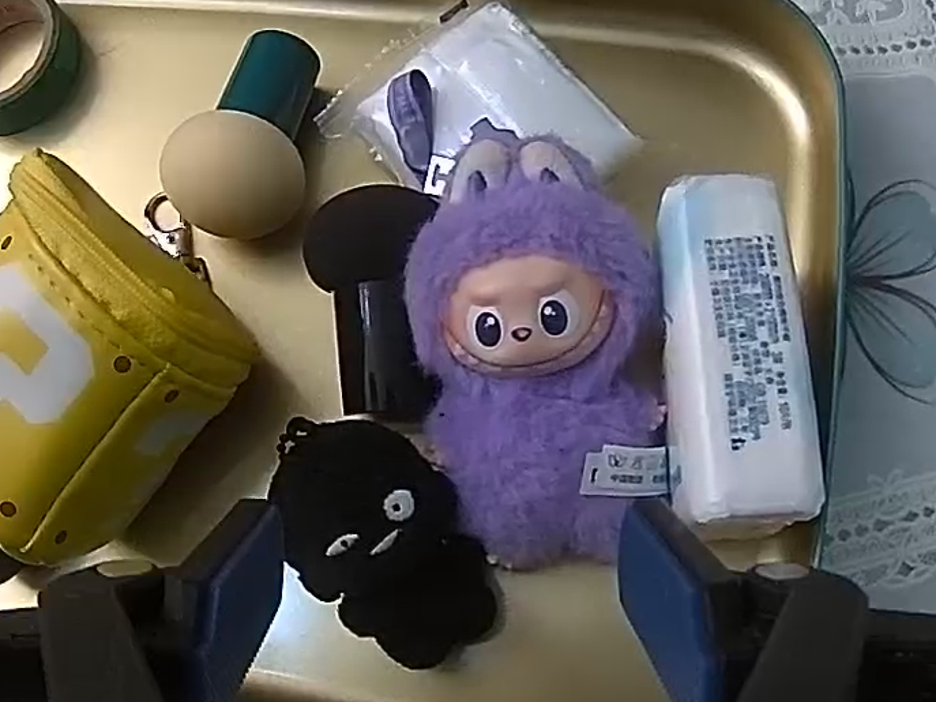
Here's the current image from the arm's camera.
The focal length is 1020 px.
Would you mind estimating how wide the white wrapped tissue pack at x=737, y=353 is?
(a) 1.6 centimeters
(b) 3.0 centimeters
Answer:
b
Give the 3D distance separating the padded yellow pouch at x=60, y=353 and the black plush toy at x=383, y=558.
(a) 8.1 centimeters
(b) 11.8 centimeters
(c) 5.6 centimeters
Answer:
a
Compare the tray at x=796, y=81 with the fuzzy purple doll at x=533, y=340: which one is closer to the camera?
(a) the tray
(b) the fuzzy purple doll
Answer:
b
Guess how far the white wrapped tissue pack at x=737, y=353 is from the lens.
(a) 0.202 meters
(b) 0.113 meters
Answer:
a
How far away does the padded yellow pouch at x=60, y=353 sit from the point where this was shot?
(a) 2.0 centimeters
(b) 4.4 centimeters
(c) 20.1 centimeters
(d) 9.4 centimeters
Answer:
c
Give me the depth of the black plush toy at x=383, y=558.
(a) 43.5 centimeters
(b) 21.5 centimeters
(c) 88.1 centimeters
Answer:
b
